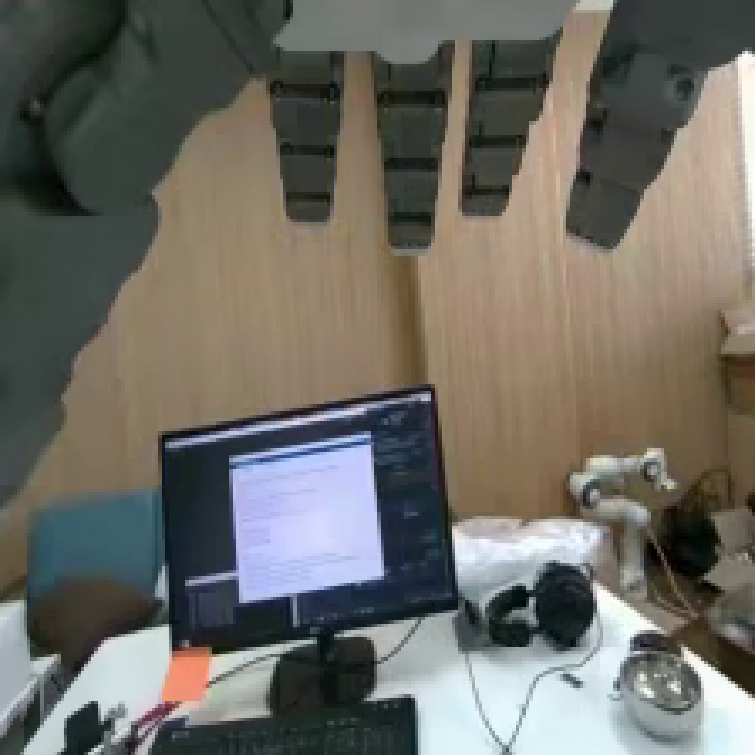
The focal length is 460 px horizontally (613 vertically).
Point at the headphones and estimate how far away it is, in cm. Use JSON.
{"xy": [561, 598], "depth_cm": 87.5}
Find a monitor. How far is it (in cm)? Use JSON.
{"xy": [321, 524], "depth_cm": 88.5}
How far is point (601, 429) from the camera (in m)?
2.723
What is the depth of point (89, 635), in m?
1.798
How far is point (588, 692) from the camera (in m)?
0.762
